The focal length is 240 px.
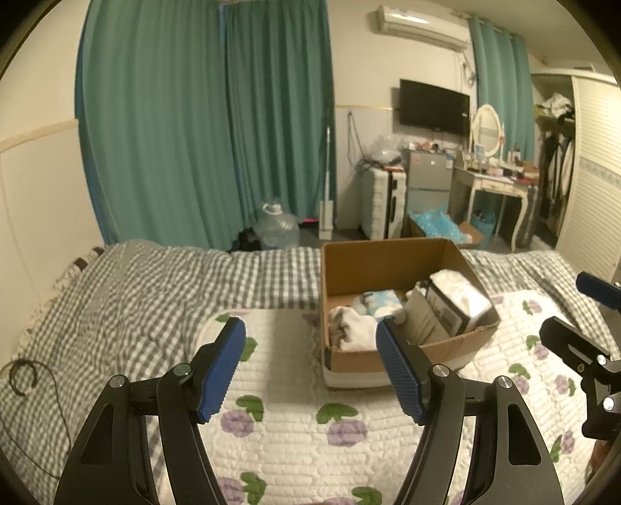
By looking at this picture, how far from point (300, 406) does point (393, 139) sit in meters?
1.912

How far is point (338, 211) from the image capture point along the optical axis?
7.234 ft

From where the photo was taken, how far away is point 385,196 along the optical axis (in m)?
1.679

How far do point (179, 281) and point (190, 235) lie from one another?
1002mm

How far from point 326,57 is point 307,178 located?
1187mm

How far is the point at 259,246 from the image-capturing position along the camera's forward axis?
181.9 cm

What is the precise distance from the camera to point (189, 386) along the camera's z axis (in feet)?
0.225

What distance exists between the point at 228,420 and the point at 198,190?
1.490m

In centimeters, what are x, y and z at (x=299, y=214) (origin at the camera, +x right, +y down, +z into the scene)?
(-8.3, -45.3, 228.2)

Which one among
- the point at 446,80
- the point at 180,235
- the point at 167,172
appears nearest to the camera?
the point at 167,172

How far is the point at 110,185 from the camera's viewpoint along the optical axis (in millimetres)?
678

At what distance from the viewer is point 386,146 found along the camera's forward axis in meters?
1.633

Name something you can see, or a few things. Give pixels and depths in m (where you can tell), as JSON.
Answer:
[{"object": "water jug", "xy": [278, 227]}, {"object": "black cable", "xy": [23, 377]}, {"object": "dressing table", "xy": [501, 187], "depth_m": 1.502}, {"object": "small fridge", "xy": [427, 183], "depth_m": 1.631}, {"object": "grey checked blanket", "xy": [136, 284], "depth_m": 0.456}, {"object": "white suitcase", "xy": [384, 202], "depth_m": 1.707}]

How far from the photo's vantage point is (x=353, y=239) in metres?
2.098

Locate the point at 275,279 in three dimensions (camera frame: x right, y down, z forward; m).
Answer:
(-0.065, 0.035, 0.479)

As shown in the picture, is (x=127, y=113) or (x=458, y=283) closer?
(x=458, y=283)

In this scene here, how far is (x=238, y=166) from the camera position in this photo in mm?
1982
